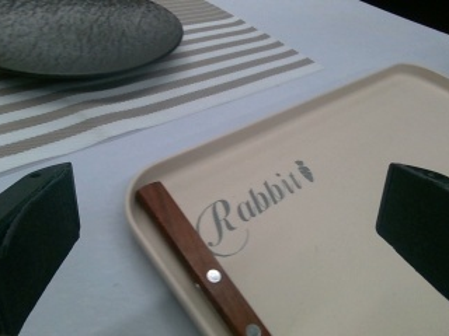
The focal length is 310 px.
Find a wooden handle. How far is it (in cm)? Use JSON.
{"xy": [208, 275], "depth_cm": 13.6}
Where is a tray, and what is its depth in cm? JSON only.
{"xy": [274, 188], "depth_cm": 19.5}
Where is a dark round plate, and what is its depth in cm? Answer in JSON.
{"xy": [68, 38], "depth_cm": 28.8}
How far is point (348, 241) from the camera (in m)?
0.174
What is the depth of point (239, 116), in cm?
25.1
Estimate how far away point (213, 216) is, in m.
0.173
